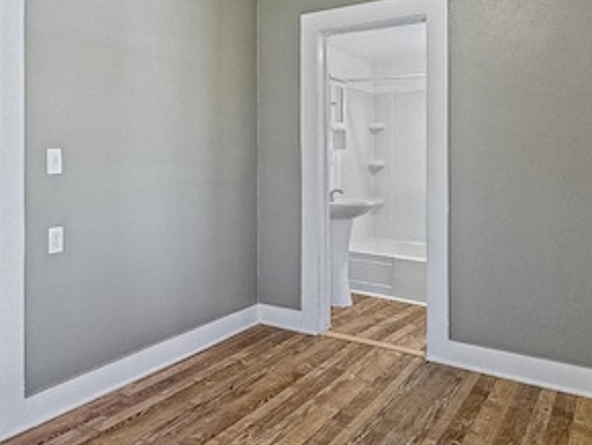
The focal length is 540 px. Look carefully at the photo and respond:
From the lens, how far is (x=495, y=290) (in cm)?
305

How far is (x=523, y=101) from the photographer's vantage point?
2.88 metres

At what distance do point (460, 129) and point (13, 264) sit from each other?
7.78ft

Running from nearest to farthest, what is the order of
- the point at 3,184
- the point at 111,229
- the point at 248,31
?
the point at 3,184 → the point at 111,229 → the point at 248,31

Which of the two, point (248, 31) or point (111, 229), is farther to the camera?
point (248, 31)

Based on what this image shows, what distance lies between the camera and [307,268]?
12.0ft

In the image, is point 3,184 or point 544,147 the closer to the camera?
point 3,184

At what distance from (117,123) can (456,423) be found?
2.16m

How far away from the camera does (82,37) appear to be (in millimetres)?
2492

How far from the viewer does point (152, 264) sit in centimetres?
301

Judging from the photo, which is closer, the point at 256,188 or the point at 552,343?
the point at 552,343

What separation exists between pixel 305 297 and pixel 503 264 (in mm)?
1274

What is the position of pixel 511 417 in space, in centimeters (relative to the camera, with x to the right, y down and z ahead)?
(96, 87, 261)

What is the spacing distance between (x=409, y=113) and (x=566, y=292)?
4012mm

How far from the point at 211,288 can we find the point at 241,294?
13.0 inches

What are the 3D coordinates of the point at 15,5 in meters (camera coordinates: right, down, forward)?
(-1.20, -0.93, 2.15)

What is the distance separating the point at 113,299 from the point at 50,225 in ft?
1.80

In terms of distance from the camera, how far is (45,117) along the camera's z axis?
7.72 feet

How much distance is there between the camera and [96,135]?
2.61 meters

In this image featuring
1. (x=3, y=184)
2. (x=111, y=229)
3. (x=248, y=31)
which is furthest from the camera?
(x=248, y=31)

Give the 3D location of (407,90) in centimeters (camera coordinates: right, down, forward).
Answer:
(129, -160, 649)

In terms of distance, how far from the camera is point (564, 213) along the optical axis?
9.34 ft

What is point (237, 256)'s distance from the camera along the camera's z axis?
3.68 m
